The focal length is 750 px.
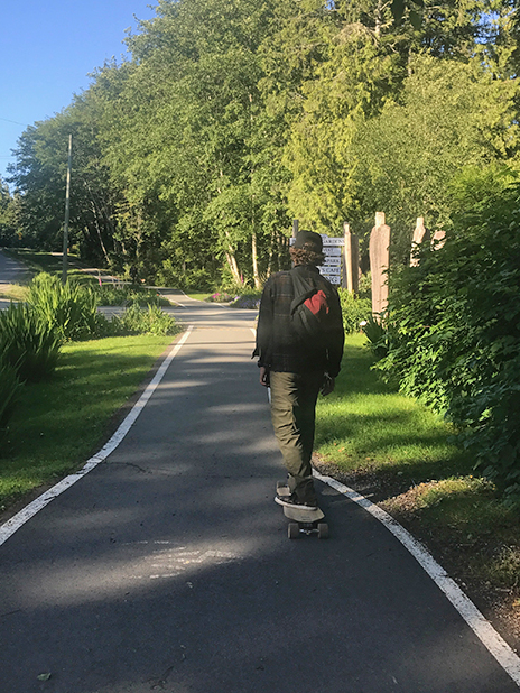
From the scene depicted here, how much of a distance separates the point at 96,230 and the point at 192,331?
175ft

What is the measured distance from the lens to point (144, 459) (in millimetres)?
7524

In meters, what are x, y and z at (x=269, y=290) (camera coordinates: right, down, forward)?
(0.07, -0.41, 5.48)

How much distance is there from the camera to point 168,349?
17625 mm

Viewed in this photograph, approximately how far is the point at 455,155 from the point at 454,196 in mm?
16228

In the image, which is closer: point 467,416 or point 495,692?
point 495,692

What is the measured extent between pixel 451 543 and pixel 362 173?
2387 centimetres

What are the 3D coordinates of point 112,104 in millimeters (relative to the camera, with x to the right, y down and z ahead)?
(-11267, -18457, 56548)

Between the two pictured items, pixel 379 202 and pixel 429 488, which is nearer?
pixel 429 488

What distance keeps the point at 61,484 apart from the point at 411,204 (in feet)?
69.9

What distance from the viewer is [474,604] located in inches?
170

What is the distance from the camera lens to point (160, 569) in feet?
15.5

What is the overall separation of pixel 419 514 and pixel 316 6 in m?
34.4

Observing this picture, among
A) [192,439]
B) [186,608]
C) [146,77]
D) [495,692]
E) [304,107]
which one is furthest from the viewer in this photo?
[146,77]

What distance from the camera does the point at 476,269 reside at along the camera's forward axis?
745cm

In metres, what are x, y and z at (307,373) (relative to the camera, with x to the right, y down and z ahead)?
(0.35, 0.20, 5.47)

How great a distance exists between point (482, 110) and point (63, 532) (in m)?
24.6

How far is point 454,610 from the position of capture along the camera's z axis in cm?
422

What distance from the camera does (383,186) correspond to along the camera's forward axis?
2618 cm

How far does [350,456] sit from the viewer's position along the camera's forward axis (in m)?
7.73

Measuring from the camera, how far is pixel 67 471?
7174 mm

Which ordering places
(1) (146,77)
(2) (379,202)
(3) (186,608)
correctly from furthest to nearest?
(1) (146,77)
(2) (379,202)
(3) (186,608)

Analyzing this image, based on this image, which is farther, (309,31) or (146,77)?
(146,77)
